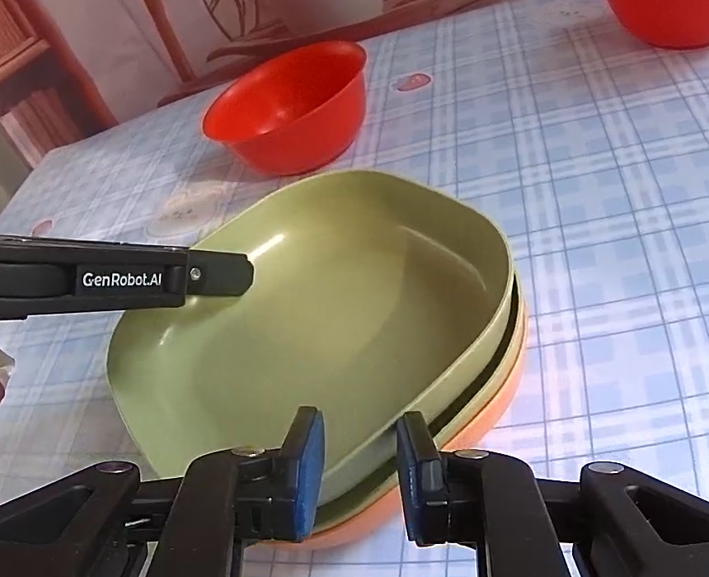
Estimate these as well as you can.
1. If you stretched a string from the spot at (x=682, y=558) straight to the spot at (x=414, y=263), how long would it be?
16.5cm
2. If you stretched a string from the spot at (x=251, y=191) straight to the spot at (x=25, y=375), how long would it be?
20.2cm
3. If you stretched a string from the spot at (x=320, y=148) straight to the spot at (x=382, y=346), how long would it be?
21.0cm
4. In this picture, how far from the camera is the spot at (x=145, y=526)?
8.1cm
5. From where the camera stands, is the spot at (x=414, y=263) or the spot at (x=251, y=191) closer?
The spot at (x=414, y=263)
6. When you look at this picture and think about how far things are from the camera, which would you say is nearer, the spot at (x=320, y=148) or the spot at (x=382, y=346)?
The spot at (x=382, y=346)
